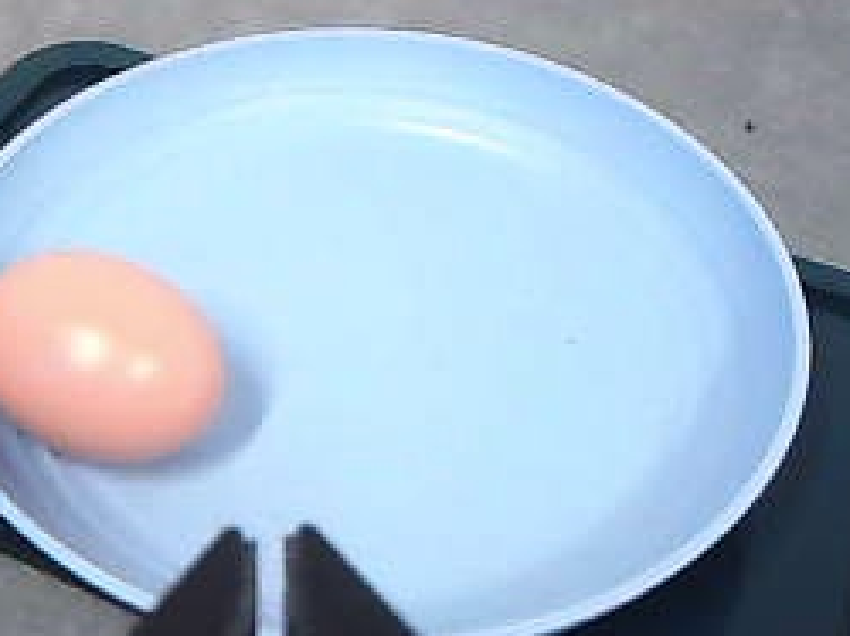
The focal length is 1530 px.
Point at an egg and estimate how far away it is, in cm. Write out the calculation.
Position in the image: (93, 352)
Endpoints: (52, 446), (141, 267)
Size in the image = sqrt((141 - 52)^2 + (446 - 267)^2) = 200 px
True size: about 4.2 cm
Depth = focal length * true size / size in the image = 1530 * 4.2 / 200 = 32.1 cm
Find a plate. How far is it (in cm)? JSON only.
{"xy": [511, 318], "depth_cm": 37.2}
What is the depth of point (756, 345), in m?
0.35
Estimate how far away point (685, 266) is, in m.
0.37
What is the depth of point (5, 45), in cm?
47.1
